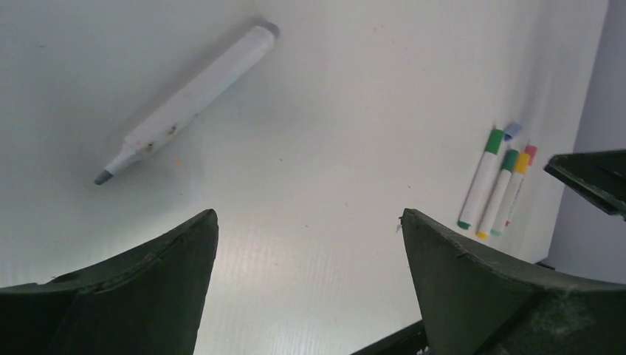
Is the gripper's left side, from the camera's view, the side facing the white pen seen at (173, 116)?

yes

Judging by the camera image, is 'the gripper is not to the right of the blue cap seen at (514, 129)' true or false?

true

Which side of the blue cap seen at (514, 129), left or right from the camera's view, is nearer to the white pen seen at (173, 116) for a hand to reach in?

left

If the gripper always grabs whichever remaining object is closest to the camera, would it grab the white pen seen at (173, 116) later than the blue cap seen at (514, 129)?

no

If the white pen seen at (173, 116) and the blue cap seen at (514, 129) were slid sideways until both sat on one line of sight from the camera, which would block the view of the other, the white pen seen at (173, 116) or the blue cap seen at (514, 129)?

the white pen

